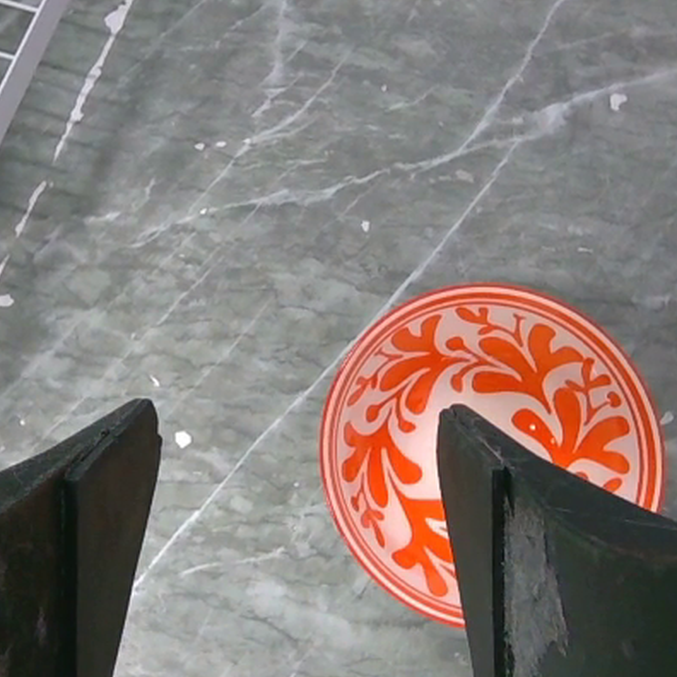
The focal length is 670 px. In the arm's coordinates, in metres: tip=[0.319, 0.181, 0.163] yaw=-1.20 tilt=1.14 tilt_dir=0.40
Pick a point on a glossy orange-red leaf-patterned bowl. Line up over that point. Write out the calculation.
Glossy orange-red leaf-patterned bowl: at (498, 392)
Going straight down, the gripper lands at: (329, 444)
Error right in the picture ≈ 0.065 m
Error up in the picture ≈ 0.025 m
Picture right, in the arm's axes = (cos(yaw), sin(yaw)) = (cos(-1.20), sin(-1.20)) = (0.362, -0.932)
Picture up, in the arm's axes = (-sin(yaw), cos(yaw)) = (0.932, 0.362)
Move = error right · picture right + error up · picture up = 0.065 · (0.362, -0.932) + 0.025 · (0.932, 0.362) = (0.047, -0.052) m
New position = tip + move = (0.319, 0.181) + (0.047, -0.052) = (0.366, 0.129) m
Distance to move = √(0.047² + (-0.052)²) = 0.070 m
Lined up to begin with (within 0.02 m)? 0.070 ≥ 0.02, so no
